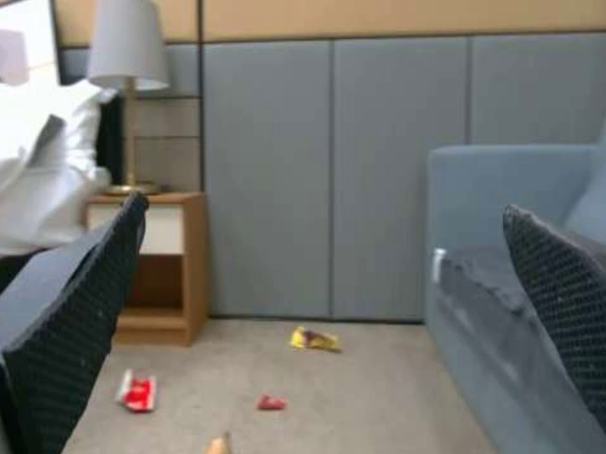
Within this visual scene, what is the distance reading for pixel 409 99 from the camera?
161.9 centimetres

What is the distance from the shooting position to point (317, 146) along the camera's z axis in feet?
5.468

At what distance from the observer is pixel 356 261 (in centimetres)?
170.1

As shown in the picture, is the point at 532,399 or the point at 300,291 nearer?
the point at 532,399

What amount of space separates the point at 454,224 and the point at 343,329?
0.527 m

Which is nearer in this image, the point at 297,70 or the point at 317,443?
the point at 317,443

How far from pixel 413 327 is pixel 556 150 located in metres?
0.688

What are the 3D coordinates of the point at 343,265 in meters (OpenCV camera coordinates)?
(0.164, 0.119, 1.707)

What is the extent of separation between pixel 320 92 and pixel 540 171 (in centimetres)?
81.0

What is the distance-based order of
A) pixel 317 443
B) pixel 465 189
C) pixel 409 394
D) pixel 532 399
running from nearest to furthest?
pixel 532 399
pixel 317 443
pixel 409 394
pixel 465 189

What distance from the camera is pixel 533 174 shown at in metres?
1.399

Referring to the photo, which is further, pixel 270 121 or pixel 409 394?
pixel 270 121

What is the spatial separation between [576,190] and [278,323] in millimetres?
1132

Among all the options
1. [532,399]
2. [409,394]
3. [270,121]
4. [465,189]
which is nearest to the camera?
[532,399]

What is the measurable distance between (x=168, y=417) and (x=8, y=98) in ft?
2.862

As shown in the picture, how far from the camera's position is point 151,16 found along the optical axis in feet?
4.946

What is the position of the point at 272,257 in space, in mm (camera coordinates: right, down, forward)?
(-126, 94, 1728)

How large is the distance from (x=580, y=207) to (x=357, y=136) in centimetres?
77.0

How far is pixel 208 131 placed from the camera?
1.693m

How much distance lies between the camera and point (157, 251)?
1456 mm

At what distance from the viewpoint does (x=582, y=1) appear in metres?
1.528

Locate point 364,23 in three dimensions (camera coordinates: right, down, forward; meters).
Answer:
(0.237, -0.590, 1.602)

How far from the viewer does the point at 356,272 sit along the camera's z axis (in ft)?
5.594
